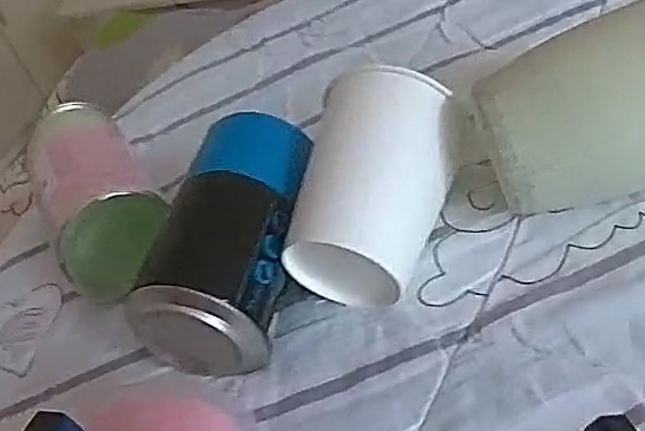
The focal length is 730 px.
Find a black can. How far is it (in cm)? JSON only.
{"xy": [212, 279], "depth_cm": 28.7}
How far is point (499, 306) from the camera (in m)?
0.288
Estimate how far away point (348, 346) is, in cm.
30.6
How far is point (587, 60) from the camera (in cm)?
27.3
